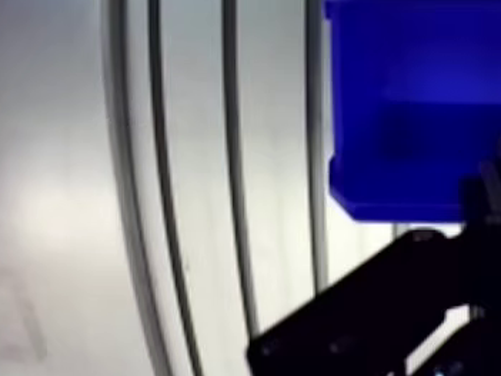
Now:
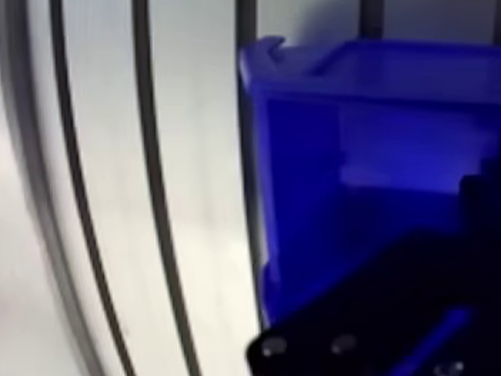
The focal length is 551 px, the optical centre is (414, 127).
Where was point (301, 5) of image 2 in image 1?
out of view
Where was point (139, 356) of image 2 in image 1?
[196, 290]
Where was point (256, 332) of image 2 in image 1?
[308, 246]
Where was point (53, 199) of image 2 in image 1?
[132, 143]
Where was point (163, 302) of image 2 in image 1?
[226, 228]
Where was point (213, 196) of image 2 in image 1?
[280, 122]
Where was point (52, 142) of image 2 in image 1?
[138, 91]
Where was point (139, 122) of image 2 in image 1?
[221, 66]
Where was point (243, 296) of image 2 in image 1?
[299, 211]
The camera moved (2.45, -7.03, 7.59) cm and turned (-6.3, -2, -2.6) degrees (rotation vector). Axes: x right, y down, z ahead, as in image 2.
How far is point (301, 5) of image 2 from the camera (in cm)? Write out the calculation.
Same point in image 1: out of view, so can't triangulate
Depth ≈ 20.1 cm
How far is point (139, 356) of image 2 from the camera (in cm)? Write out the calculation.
Same point in image 1: (196, 290)
Lens distortion: too large to triangulate
Depth ≈ 27.4 cm
